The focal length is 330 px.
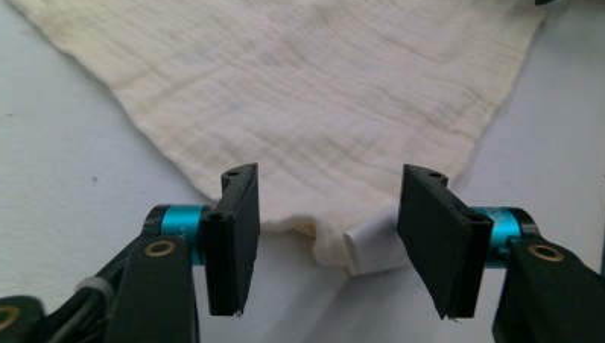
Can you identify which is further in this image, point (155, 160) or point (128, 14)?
point (128, 14)

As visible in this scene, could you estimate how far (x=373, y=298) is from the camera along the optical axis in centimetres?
12.3

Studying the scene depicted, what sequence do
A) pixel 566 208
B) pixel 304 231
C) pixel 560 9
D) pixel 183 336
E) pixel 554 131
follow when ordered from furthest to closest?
pixel 560 9
pixel 554 131
pixel 566 208
pixel 304 231
pixel 183 336

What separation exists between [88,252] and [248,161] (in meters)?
0.07

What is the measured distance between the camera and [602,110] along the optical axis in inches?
7.96

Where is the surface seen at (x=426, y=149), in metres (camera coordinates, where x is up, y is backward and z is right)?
(0.011, -0.167, 0.062)

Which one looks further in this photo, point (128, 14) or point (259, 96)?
point (128, 14)

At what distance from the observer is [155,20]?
0.20 m

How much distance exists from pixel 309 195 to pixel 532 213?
0.10 metres

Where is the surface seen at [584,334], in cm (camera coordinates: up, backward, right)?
(-2.4, -4.9, 4.2)

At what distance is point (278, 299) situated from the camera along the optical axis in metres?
0.12

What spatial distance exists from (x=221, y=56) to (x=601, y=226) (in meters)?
0.21

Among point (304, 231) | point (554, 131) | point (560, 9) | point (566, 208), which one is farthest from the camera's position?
point (560, 9)

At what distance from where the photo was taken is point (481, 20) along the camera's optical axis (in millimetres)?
242

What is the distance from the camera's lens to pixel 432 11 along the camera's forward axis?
9.48 inches

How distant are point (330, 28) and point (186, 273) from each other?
195mm

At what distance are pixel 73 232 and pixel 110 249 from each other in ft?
0.05

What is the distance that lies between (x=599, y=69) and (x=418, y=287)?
0.22 meters

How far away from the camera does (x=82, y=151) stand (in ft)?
0.47

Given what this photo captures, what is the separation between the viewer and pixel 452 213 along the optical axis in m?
0.07

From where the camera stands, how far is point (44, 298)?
11.0 cm

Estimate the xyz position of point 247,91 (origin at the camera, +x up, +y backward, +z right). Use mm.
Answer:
(42, -174, -29)
